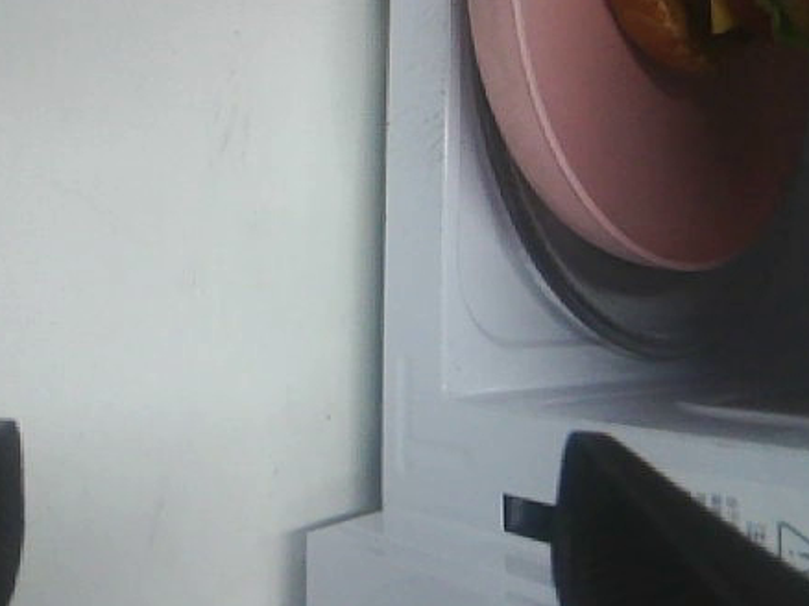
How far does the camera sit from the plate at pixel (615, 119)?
34.0 cm.
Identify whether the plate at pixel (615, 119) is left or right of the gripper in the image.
Right.
